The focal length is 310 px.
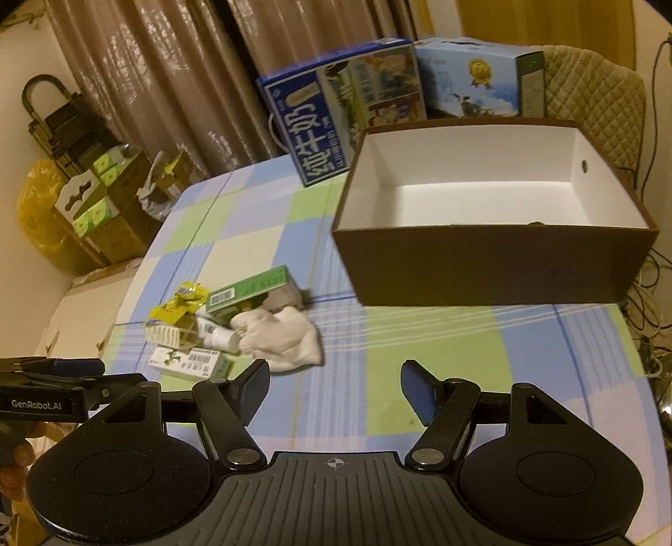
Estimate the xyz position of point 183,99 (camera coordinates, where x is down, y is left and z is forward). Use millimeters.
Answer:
(-1051, 831, 1352)

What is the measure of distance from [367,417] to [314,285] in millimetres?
198

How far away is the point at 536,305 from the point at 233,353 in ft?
1.25

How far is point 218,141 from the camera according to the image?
1.61 m

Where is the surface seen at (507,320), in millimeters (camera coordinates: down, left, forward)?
(32, -191, 312)

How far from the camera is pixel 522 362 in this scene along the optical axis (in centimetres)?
27.7

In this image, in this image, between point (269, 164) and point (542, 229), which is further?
point (269, 164)

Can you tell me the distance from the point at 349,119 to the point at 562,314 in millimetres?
465

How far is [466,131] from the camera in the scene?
1.300 feet

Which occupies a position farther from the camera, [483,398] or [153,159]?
[153,159]

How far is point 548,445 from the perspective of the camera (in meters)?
0.05

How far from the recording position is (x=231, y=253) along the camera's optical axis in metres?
0.53

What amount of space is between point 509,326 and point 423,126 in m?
0.31

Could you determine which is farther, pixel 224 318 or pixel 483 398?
pixel 224 318

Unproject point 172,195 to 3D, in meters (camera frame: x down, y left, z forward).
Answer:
(-0.399, 0.676, 1.144)

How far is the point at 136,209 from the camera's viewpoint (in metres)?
1.15

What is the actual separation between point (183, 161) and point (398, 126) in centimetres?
106.5

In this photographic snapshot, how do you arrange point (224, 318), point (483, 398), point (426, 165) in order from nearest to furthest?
point (483, 398) < point (224, 318) < point (426, 165)

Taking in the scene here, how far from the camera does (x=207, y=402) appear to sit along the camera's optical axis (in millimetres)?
80

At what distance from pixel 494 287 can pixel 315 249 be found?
0.27 m

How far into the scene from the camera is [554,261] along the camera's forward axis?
25.0cm

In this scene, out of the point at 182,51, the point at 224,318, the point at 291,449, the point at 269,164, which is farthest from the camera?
the point at 182,51

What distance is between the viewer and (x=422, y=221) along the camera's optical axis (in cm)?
44.3
